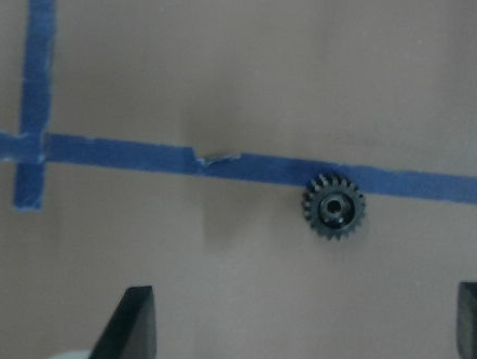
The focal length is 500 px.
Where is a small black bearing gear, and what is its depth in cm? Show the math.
Location: (334, 200)
Edges: (310, 183), (355, 228)
Size in the image = √((355 - 310)² + (228 - 183)²) = 64 px
Physical size ≈ 2.2 cm
Depth = focal length · physical size / size in the image = 500 · 2.2 / 64 = 17.2 cm
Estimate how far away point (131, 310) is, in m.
0.129
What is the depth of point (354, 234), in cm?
18.4
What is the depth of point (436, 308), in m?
0.190
